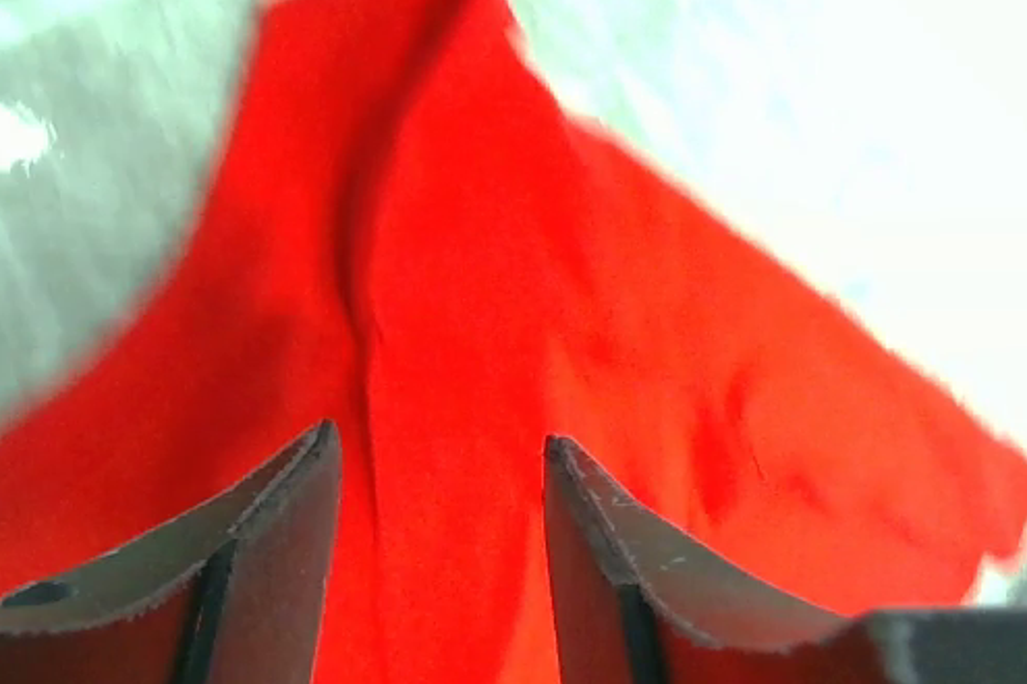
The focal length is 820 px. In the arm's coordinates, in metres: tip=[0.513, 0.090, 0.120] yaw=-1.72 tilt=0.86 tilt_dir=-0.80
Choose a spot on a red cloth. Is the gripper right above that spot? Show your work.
Red cloth: pixel (430, 264)
Spot straight below the gripper: (253, 347)
Error right in the image: about 0.053 m
Error up in the image: about 0.021 m
Image right, in the arm's axes = (cos(yaw), sin(yaw)) = (cos(-1.72), sin(-1.72)) = (-0.149, -0.989)
Image up, in the arm's axes = (-sin(yaw), cos(yaw)) = (0.989, -0.149)
Move = error right * image right + error up * image up = 0.053 * (-0.149, -0.989) + 0.021 * (0.989, -0.149) = (0.013, -0.056) m
Target = tip + move = (0.513, 0.090) + (0.013, -0.056) = (0.526, 0.034) m
Distance to move = sqrt(0.013^2 + (-0.056)^2) = 0.057 m
Lined up (within 0.02 m)? 0.057 >= 0.02, so no
